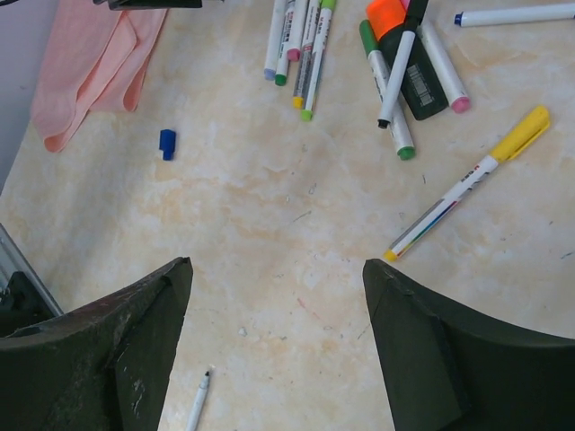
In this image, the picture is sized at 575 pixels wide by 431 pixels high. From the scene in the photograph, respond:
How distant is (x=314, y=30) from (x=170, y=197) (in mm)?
225

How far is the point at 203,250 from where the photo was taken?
358mm

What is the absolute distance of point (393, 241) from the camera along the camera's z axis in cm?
26.9

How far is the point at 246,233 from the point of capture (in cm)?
33.5

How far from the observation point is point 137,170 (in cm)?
42.1

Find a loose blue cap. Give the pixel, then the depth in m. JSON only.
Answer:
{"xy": [168, 144], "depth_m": 0.385}

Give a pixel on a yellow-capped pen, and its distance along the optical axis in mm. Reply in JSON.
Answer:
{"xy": [467, 184], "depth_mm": 240}

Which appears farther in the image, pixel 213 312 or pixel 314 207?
pixel 213 312

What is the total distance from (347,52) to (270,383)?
0.296m

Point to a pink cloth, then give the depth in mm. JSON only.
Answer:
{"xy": [90, 63], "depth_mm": 483}

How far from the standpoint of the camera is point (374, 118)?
0.938 ft

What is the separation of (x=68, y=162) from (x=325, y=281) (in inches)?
16.47

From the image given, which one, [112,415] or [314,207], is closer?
[112,415]

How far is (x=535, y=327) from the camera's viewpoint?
22.1cm

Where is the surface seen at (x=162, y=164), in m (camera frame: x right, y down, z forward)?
(-0.143, -0.061, 0.400)

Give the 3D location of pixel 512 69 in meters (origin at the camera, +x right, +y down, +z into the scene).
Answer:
(0.156, -0.103, 0.241)

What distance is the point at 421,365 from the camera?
9.0 centimetres

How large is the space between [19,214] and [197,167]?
37.4 cm

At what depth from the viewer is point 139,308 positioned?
0.313 feet

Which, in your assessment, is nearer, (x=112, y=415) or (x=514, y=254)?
(x=112, y=415)
